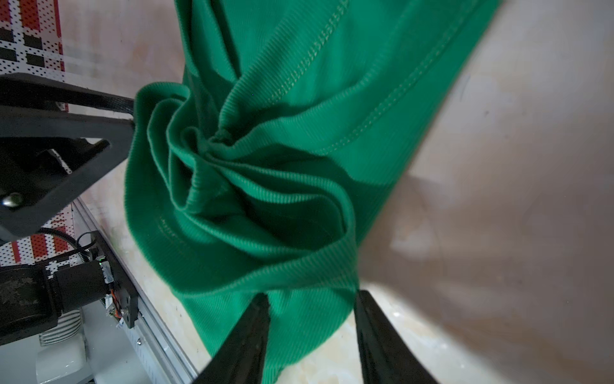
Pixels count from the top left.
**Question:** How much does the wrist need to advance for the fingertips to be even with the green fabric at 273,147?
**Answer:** 4.1 centimeters in the pointing direction.

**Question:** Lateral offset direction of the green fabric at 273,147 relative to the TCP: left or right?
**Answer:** Left, as far as I can tell.

